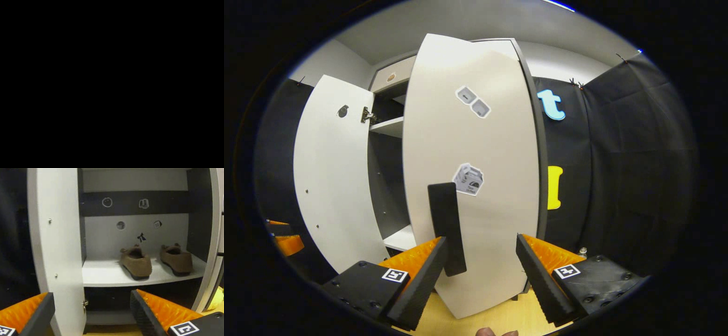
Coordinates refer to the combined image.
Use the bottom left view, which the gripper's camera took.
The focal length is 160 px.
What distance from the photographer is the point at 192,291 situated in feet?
2.137

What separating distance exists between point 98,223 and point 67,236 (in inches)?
16.25

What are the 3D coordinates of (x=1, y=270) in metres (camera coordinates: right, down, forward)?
(-0.714, 0.184, 0.881)

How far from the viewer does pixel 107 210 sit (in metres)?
0.689

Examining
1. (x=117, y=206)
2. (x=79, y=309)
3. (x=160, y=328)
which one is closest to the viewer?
(x=160, y=328)

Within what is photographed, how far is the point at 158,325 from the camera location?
9.9 centimetres

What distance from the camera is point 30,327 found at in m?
0.088

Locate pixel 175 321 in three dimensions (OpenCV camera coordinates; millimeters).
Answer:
(47, 59, 100)

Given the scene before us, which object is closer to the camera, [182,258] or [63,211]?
[63,211]

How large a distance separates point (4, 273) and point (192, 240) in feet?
3.695

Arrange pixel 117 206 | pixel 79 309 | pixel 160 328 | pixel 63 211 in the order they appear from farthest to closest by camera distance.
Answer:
1. pixel 117 206
2. pixel 79 309
3. pixel 63 211
4. pixel 160 328

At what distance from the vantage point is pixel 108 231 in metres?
0.720

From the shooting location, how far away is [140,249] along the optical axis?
0.604 metres

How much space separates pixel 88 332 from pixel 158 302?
2.038 ft

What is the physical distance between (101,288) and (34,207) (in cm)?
66.7

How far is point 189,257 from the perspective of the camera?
1.557 ft

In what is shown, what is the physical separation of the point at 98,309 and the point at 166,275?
0.310m

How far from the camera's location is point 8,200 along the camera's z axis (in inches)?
31.01

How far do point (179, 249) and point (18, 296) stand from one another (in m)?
1.058

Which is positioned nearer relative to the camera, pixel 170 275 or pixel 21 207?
pixel 170 275

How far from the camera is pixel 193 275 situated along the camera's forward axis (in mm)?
495

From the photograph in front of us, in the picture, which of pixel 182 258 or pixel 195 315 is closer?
pixel 195 315

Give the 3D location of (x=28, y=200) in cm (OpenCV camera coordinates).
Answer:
(-10.1, -6.8, 16.5)
